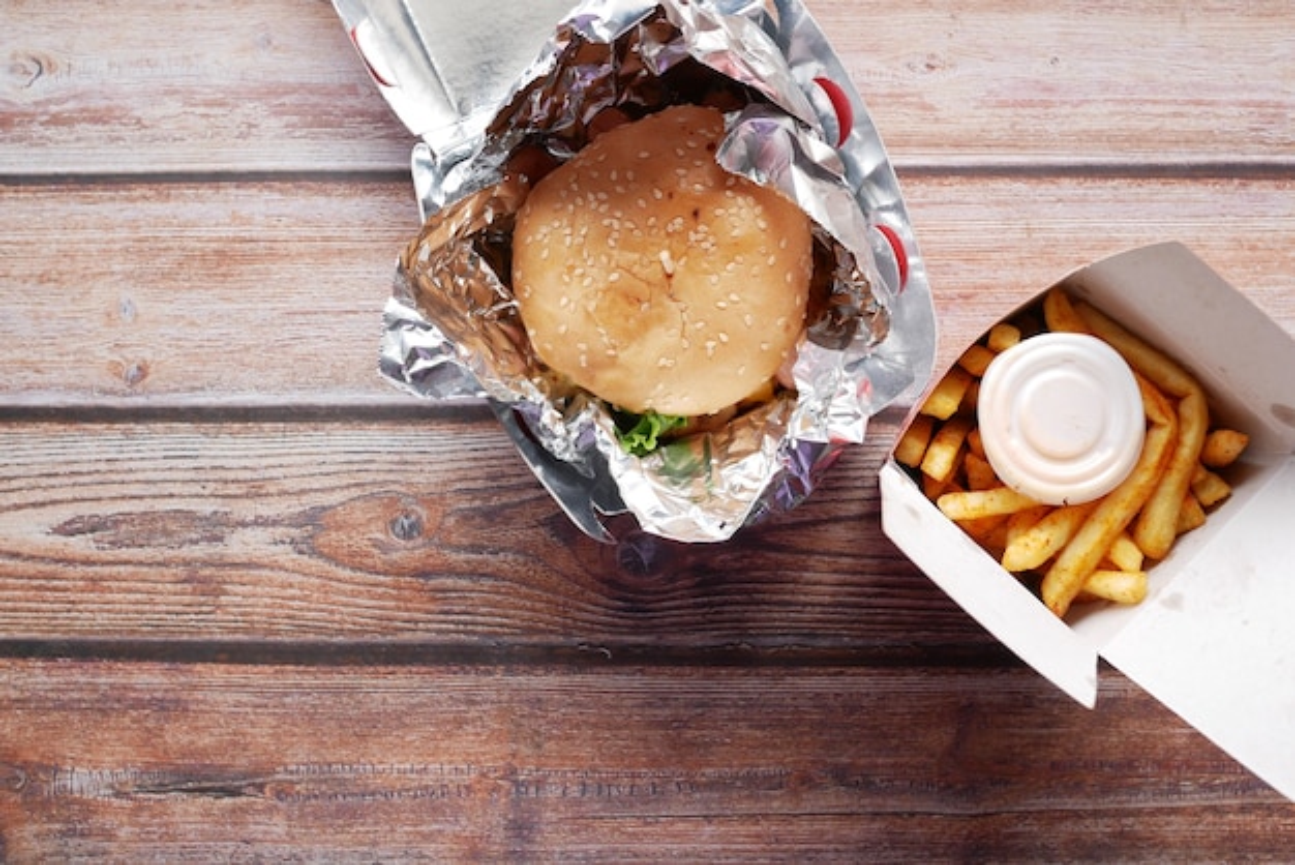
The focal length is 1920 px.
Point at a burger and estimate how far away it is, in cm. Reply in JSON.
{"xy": [660, 276], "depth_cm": 65.6}
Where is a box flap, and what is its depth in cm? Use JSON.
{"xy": [985, 588], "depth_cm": 64.8}
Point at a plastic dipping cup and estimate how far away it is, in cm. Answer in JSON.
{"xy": [1062, 419], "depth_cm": 67.9}
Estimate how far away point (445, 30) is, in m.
0.712
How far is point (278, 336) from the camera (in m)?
0.758
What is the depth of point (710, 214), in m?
0.658
